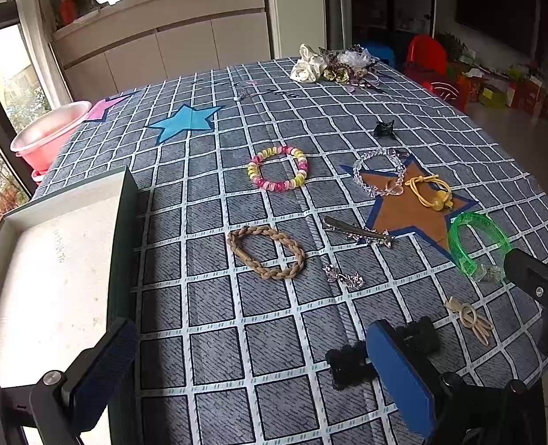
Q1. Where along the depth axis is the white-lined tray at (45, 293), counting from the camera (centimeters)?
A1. 18.5 cm

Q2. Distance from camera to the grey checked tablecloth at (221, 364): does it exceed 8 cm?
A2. Yes

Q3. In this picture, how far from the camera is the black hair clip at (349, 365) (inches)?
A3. 5.8 in

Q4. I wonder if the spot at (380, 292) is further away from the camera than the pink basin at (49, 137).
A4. No

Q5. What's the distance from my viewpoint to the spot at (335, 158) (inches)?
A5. 11.7 in

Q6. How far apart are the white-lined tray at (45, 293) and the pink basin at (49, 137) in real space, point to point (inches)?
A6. 34.1 in

